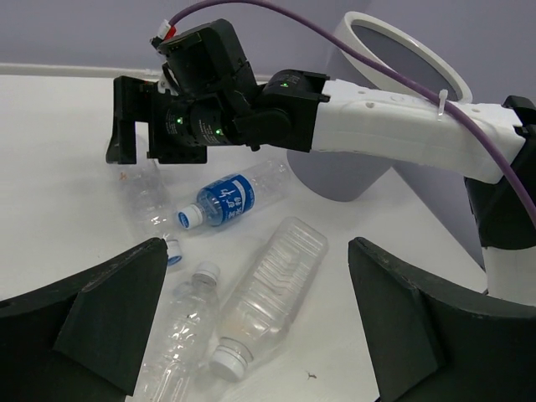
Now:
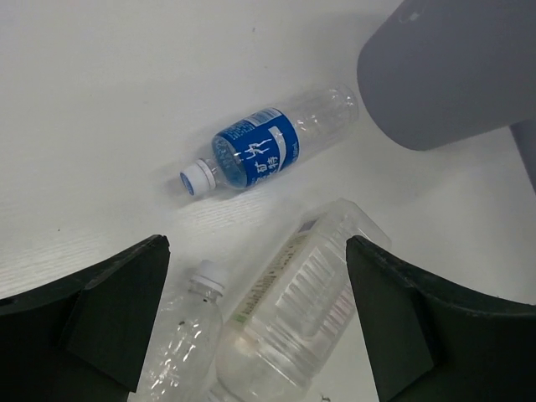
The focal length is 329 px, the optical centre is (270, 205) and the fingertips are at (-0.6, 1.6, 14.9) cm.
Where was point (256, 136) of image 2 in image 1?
[225, 186]
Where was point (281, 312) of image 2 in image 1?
[259, 282]
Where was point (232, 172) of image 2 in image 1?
[212, 210]
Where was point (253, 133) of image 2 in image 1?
[223, 184]
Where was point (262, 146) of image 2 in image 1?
[229, 190]
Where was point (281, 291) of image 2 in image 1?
[257, 270]
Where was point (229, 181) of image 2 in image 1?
[211, 218]
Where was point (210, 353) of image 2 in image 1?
[210, 329]
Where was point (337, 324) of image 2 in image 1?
[298, 287]
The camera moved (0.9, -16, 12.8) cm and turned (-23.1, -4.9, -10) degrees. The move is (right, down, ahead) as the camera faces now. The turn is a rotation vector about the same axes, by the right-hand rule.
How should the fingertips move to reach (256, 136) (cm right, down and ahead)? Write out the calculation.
Same point in image 1: (225, 186)
Lens distortion: small
With the camera's turn undone = (225, 186) rotated by (23.1, 4.9, 10) degrees = (267, 37)
Shift in y = 37 − 136 = -99 px
Pixels from centre = 37 − 205 = -168 px
Depth = (focal length × move down − pixels from centre × move ahead) / shift = (329 × (-16) − (-168) × 12.8) / (-99) = (-5264 − (-2150.4)) / (-99) = -3113.6 / (-99) = 31.5 cm
Right of the camera = (x − centre x) × depth / focal length = (256 − 270) × 31.5 / 329 = -1.3 cm
Down from the camera = (y − centre y) × depth / focal length = (136 − 205) × 31.5 / 329 = -6.6 cm
Offset = (right, down, depth) − fingertips = (-1.3, -6.6, 31.5) − (-0.6, 1.6, 14.9) = (-0.7, -8.2, 16.6) cm
Is that point where the fingertips would close? no
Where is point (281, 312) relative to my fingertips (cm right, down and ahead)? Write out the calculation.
Same point in image 1: (259, 282)
Lens distortion: small
With the camera's turn undone = (259, 282) rotated by (23.1, 4.9, 10) degrees = (286, 147)
Shift in y = 147 − 312 = -165 px
Pixels from centre = 147 − 205 = -58 px
Depth = (focal length × move down − pixels from centre × move ahead) / shift = (329 × (-16) − (-58) × 12.8) / (-165) = (-5264 − (-742.4)) / (-165) = -4521.6 / (-165) = 27.4 cm
Right of the camera = (x − centre x) × depth / focal length = (281 − 270) × 27.4 / 329 = 0.9 cm
Down from the camera = (y − centre y) × depth / focal length = (312 − 205) × 27.4 / 329 = 8.9 cm
Offset = (right, down, depth) − fingertips = (0.9, 8.9, 27.4) − (-0.6, 1.6, 14.9) = (1.5, 7.3, 12.5) cm
Is that point where the fingertips would close? no
